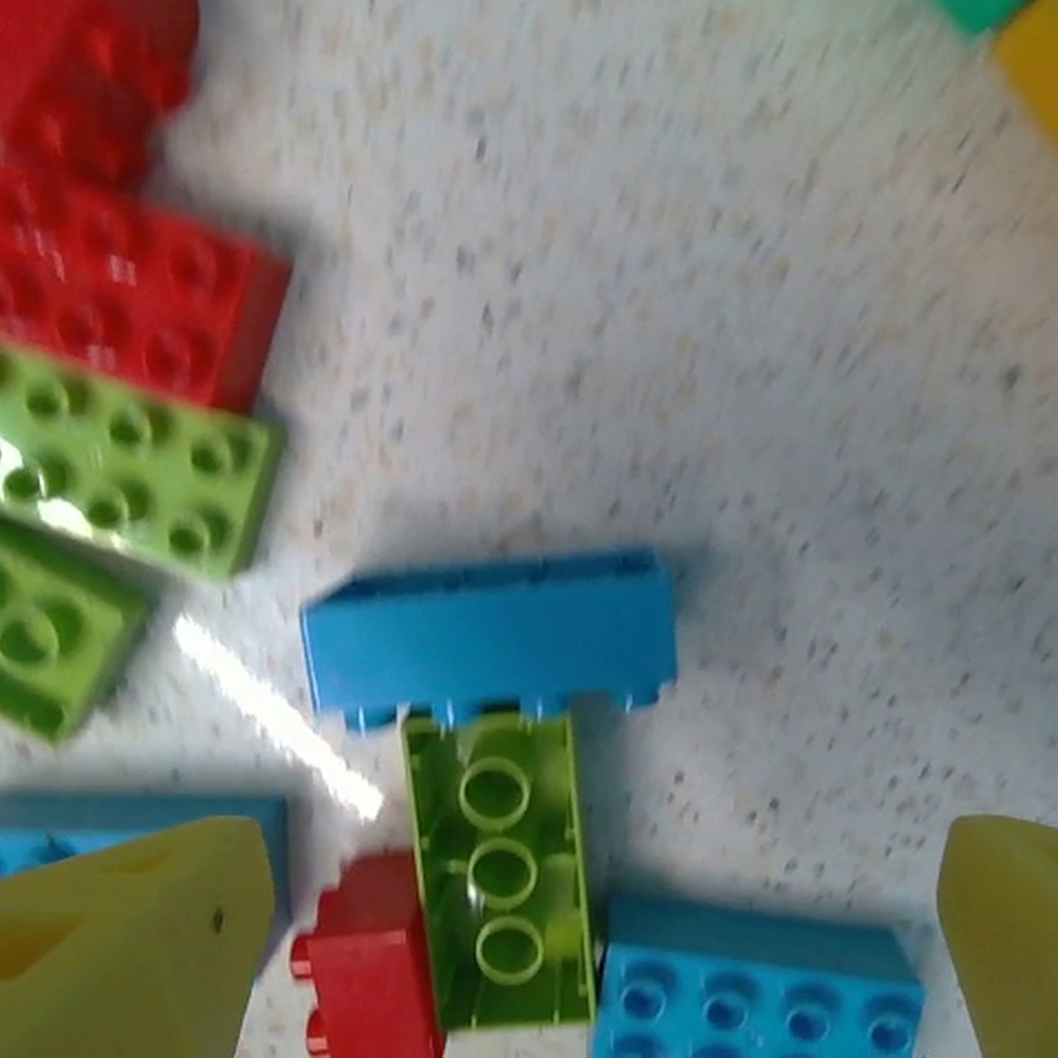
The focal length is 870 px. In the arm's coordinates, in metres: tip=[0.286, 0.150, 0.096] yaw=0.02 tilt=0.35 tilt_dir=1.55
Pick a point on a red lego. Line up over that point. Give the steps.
Red lego: pixel (60, 265)
Where the gripper would land: (595, 705)
Error right in the picture ~ -0.093 m
Error up in the picture ~ 0.076 m
Picture right, in the arm's axes = (cos(yaw), sin(yaw)) = (cos(0.02), sin(0.02)) = (1.000, 0.020)
Picture up, in the arm's axes = (-sin(yaw), cos(yaw)) = (-0.020, 1.000)
Move = error right * picture right + error up * picture up = -0.093 * (1.000, 0.020) + 0.076 * (-0.020, 1.000) = (-0.095, 0.074) m
New position = tip + move = (0.286, 0.150) + (-0.095, 0.074) = (0.191, 0.224) m
Distance to move = sqrt((-0.095)**2 + 0.074**2) = 0.120 m
Lined up to begin with (within 0.02 m)? 0.120 >= 0.02, so no
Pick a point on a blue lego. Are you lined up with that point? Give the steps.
Blue lego: pixel (450, 640)
Where the gripper would land: (595, 705)
Error right in the picture ~ -0.024 m
Error up in the picture ~ 0.011 m
Picture right, in the arm's axes = (cos(yaw), sin(yaw)) = (cos(0.02), sin(0.02)) = (1.000, 0.020)
Picture up, in the arm's axes = (-sin(yaw), cos(yaw)) = (-0.020, 1.000)
Move = error right * picture right + error up * picture up = -0.024 * (1.000, 0.020) + 0.011 * (-0.020, 1.000) = (-0.024, 0.011) m
New position = tip + move = (0.286, 0.150) + (-0.024, 0.011) = (0.262, 0.161) m
Distance to move = sqrt((-0.024)**2 + 0.011**2) = 0.026 m
Lined up (within 0.02 m)? 0.026 >= 0.02, so no
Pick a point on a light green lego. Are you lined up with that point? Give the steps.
Light green lego: pixel (73, 452)
Where the gripper would land: (595, 705)
Error right in the picture ~ -0.099 m
Error up in the picture ~ 0.044 m
Picture right, in the arm's axes = (cos(yaw), sin(yaw)) = (cos(0.02), sin(0.02)) = (1.000, 0.020)
Picture up, in the arm's axes = (-sin(yaw), cos(yaw)) = (-0.020, 1.000)
Move = error right * picture right + error up * picture up = -0.099 * (1.000, 0.020) + 0.044 * (-0.020, 1.000) = (-0.100, 0.042) m
New position = tip + move = (0.286, 0.150) + (-0.100, 0.042) = (0.186, 0.192) m
Distance to move = sqrt((-0.100)**2 + 0.042**2) = 0.108 m
Lined up (within 0.02 m)? 0.108 >= 0.02, so no
